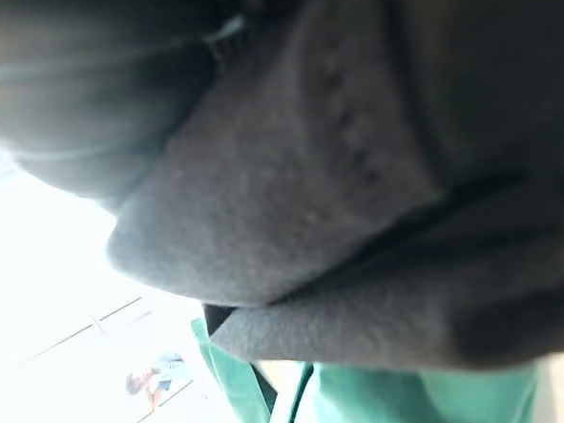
At which pixel can you see a black cloth, and how far away, in centimeters?
column 305, row 199, 6.0 centimetres
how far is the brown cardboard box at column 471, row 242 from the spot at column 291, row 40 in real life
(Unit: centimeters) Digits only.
Can't see any brown cardboard box.
Tell me how far into the scene the spot at column 161, row 264 sits, measured from the camera. (Unit: centimeters) Digits only.
7.8
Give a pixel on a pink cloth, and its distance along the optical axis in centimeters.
Not found.
